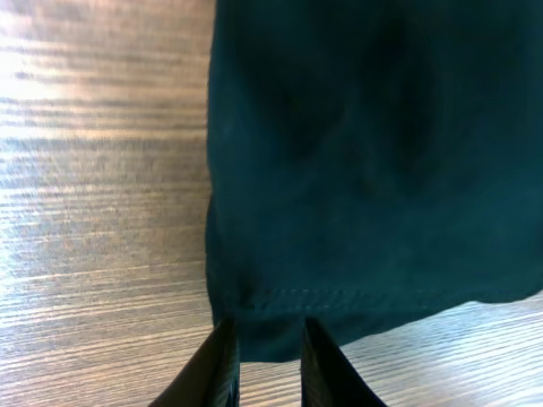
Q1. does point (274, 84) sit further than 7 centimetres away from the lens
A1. Yes

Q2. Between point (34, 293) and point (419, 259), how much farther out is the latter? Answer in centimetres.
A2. About 4.5 centimetres.

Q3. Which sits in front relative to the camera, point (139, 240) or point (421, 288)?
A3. It looks like point (139, 240) is nearer.

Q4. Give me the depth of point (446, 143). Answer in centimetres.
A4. The depth is 13.8 centimetres.

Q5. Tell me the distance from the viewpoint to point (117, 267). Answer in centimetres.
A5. 12.2 centimetres or so.

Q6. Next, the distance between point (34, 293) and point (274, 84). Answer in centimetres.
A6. ~10.0 centimetres

